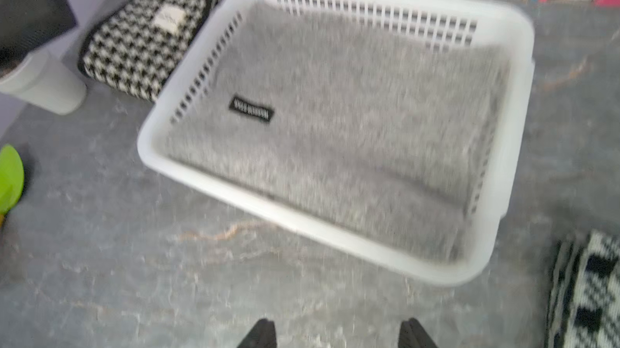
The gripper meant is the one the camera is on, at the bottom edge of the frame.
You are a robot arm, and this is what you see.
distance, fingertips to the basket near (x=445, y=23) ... 30.1 cm.
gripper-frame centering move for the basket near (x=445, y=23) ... Right by 11.5 cm and up by 11.1 cm.
